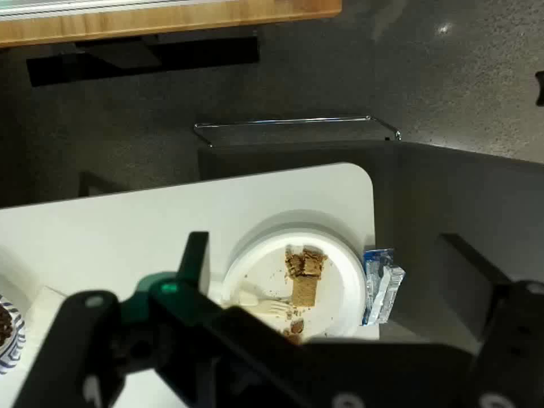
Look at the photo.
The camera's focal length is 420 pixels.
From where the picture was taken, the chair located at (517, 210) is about 692 millimeters away.
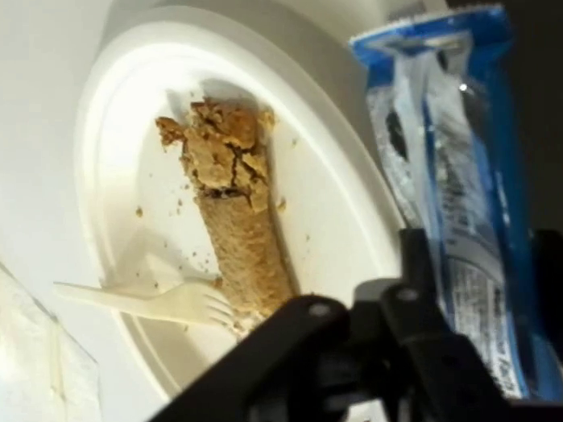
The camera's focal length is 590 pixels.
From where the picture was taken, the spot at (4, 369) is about 635 millimeters away.
